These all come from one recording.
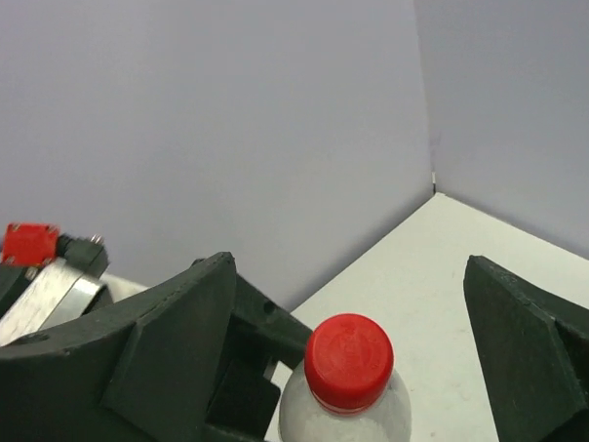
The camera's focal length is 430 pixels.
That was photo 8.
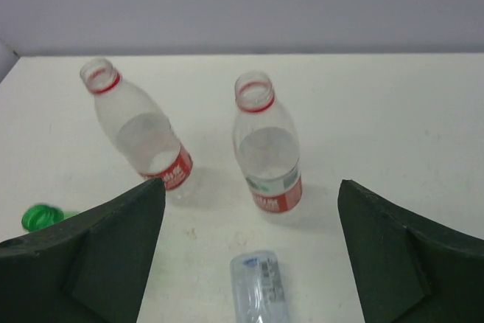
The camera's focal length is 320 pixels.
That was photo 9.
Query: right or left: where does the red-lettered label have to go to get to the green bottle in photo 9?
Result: Left
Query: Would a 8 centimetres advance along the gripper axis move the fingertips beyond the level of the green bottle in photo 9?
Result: Yes
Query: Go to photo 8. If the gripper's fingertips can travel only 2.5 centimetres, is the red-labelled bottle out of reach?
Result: Yes
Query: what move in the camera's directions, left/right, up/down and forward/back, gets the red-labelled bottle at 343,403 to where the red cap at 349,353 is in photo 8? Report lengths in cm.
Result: 0.2 centimetres right, 1.8 centimetres up, 0.1 centimetres back
